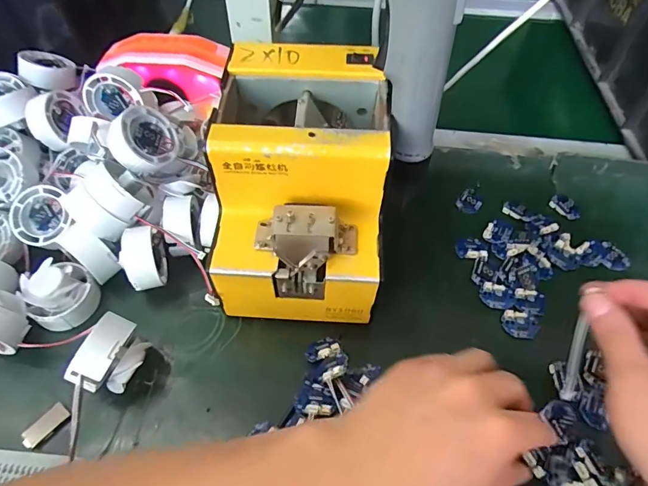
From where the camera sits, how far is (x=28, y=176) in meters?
0.371

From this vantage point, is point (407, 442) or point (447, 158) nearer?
point (407, 442)

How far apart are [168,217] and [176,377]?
133 mm

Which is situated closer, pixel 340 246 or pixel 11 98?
pixel 340 246

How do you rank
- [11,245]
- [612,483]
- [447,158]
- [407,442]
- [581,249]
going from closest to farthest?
1. [407,442]
2. [612,483]
3. [11,245]
4. [581,249]
5. [447,158]

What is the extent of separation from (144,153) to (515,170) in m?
0.368

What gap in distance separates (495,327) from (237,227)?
9.06 inches

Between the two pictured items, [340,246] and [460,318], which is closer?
[340,246]

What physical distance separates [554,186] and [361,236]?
0.255 m

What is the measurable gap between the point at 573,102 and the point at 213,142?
0.549 meters

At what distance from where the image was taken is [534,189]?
44.6 centimetres

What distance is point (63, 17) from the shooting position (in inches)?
19.73

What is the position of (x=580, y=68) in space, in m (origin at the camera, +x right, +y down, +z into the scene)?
(0.352, -0.240, 0.594)

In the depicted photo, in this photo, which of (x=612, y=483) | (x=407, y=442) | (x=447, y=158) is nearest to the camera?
(x=407, y=442)

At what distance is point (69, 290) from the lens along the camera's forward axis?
0.343 m

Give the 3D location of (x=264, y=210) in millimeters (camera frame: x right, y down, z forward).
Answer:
(-46, -25, 327)

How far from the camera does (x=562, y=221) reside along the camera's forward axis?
42.6cm

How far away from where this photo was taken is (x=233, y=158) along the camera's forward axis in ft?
0.931

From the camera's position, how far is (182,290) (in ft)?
1.247

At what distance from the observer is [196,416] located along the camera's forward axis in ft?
1.029

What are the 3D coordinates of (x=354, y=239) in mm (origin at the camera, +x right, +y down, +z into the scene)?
(22, -2, 313)

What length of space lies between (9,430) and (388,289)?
30.9 centimetres

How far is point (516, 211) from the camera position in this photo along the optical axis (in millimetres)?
429
